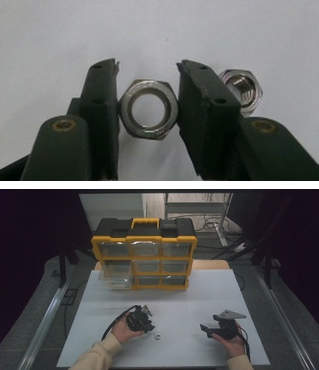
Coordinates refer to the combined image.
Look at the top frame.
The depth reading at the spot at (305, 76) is 6.0 in.
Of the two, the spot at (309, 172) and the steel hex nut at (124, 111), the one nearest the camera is the spot at (309, 172).
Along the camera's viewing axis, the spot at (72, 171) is 2.4 in out.
